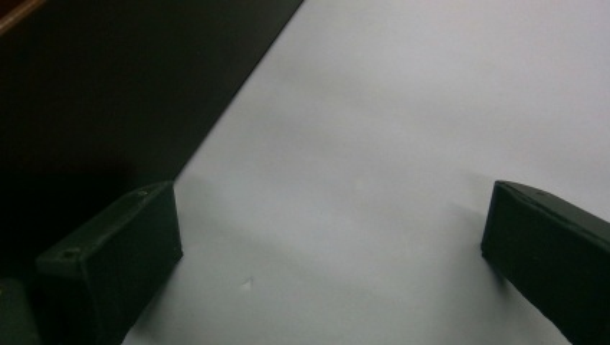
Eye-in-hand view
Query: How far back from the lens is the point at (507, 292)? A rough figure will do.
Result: 8 cm.
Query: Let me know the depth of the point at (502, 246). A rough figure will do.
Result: 8 cm.
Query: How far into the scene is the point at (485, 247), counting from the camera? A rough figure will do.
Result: 8 cm.
